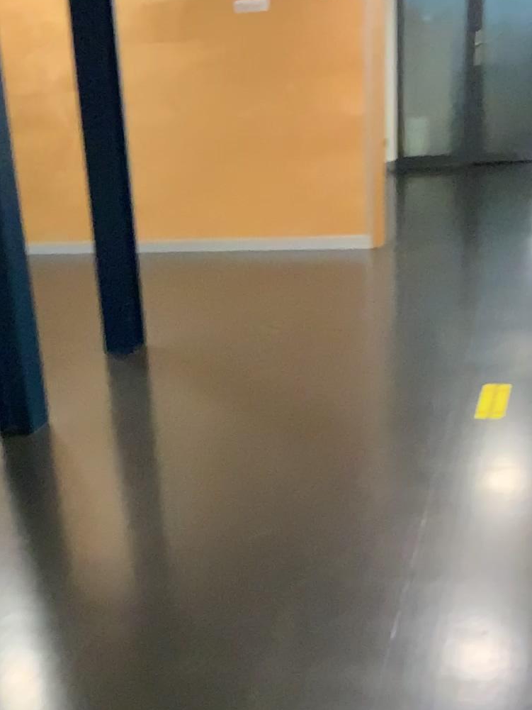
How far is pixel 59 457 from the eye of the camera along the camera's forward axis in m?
4.05

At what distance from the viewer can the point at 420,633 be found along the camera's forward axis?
2.77 m

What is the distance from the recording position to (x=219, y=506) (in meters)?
3.57

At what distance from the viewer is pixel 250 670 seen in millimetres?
2632

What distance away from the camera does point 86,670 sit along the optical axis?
266 centimetres

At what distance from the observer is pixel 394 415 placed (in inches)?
168

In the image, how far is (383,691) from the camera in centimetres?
253
